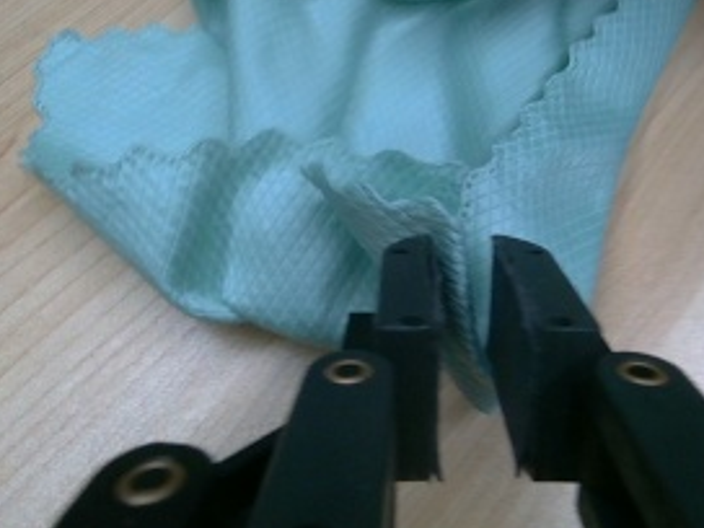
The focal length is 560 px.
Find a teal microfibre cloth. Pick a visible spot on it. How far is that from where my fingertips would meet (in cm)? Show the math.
Where the fingertips would meet: pixel (454, 288), depth ≈ 11.4 cm
Teal microfibre cloth: pixel (376, 107), depth ≈ 16.1 cm
Ahead = object depth - fingertip depth = 16.1 - 11.4 = 4.7 cm
Right of the fingertips ≈ -1.8 cm
Down from the fingertips ≈ -4.9 cm
Straight-line distance = √(ahead² + right² + down²) = √(4.7² + (-1.8)² + (-4.9)²) = 7.0 cm
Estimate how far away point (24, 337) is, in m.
0.140
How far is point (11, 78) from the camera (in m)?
0.171
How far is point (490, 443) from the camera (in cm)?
13.0
